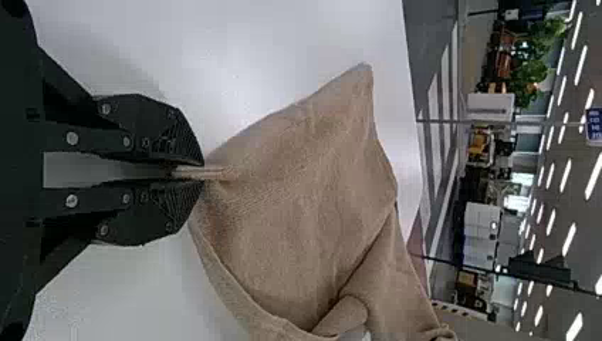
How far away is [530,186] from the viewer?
5.585 meters

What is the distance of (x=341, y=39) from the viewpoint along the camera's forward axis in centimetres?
38.3

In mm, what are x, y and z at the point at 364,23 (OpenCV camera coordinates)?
(88, -203, 426)

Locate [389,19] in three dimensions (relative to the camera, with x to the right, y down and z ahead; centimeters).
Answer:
(14.3, -24.3, 49.5)

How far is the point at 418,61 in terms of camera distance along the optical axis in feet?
11.312

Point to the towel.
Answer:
[305, 192]

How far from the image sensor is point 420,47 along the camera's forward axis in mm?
3492

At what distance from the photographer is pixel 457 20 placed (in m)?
4.780

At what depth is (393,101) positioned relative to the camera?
1.740ft

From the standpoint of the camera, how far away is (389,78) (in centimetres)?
51.3

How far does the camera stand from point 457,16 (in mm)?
4830
